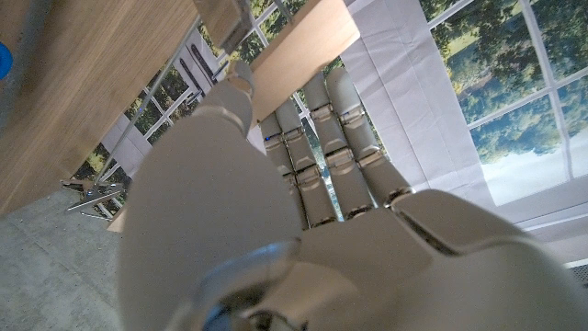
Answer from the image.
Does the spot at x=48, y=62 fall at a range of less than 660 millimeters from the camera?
Yes.
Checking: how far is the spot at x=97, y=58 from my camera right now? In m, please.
0.349
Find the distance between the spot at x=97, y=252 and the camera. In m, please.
0.780
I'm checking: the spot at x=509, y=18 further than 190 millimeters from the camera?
Yes.
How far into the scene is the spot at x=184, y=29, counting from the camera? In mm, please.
444
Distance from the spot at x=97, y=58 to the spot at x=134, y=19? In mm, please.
92
